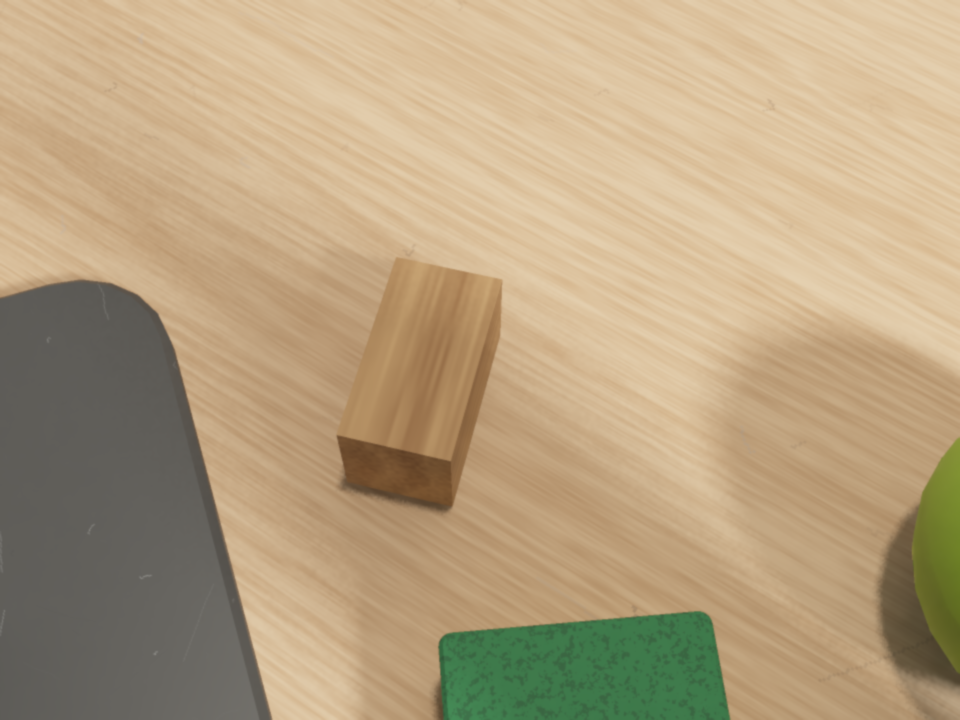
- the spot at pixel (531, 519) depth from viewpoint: 29 centimeters
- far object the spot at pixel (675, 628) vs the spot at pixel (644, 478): The spot at pixel (644, 478)
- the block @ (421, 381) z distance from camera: 28 centimeters
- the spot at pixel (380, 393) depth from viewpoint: 28 centimeters
